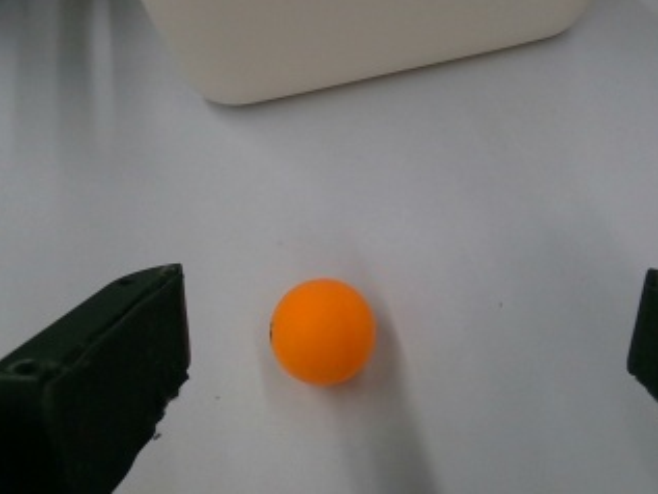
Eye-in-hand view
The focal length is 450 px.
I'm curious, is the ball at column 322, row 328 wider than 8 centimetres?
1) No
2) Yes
1) No
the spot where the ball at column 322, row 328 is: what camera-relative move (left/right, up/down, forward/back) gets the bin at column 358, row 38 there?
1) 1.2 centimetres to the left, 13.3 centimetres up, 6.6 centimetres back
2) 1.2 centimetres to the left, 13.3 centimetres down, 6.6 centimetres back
2) 1.2 centimetres to the left, 13.3 centimetres down, 6.6 centimetres back
